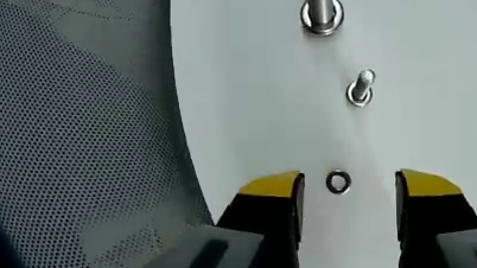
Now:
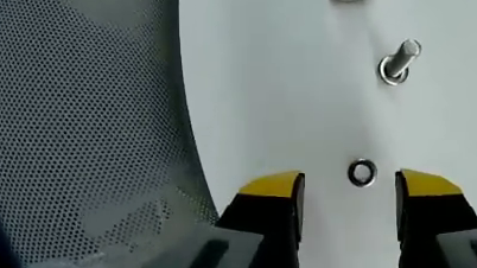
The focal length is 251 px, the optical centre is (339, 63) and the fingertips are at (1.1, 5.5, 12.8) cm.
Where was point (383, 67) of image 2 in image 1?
[351, 91]
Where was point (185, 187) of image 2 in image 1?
[180, 212]
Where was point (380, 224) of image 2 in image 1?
[369, 228]
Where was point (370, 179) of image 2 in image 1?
[345, 188]
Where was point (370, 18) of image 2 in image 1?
[339, 49]
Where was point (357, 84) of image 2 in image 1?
[328, 107]
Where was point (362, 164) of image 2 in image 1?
[337, 175]
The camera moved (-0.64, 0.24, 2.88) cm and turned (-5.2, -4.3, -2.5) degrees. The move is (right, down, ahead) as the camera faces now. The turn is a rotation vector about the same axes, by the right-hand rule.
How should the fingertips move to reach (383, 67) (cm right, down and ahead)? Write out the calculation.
Same point in image 1: (351, 91)
Lens distortion: small
Corrected for the turn = (351, 91) rotated by (5.2, 4.3, 2.5) degrees = (369, 69)
Shift in x = 369 − 383 = -14 px
Pixels from centre = 369 − 339 = 30 px
Depth = (focal length × move right − pixels from centre × move ahead) / shift = (251 × (-0.64) − 30 × 2.88) / (-14) = (-160.64 − 86.4) / (-14) = -247.04 / (-14) = 17.6 cm
Right of the camera = (x − centre x) × depth / focal length = (383 − 339) × 17.6 / 251 = 3.1 cm
Down from the camera = (y − centre y) × depth / focal length = (67 − 63) × 17.6 / 251 = 0.3 cm
From the fingertips = (right, down, depth) − fingertips = (3.1, 0.3, 17.6) − (1.1, 5.5, 12.8) = (2.0, -5.2, 4.8) cm
Would closing now pinch that exact spot? no
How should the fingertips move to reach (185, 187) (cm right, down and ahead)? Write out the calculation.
Same point in image 1: (180, 212)
Lens distortion: too large to triangulate
Depth by eye ≈ 16.5 cm
Right of the camera ≈ -13.1 cm
Down from the camera ≈ 10.6 cm
From the fingertips = (right, down, depth) − fingertips = (-13.1, 10.6, 16.5) − (1.1, 5.5, 12.8) = (-14.2, 5.1, 3.7) cm
Would closing now pinch that exact spot? no
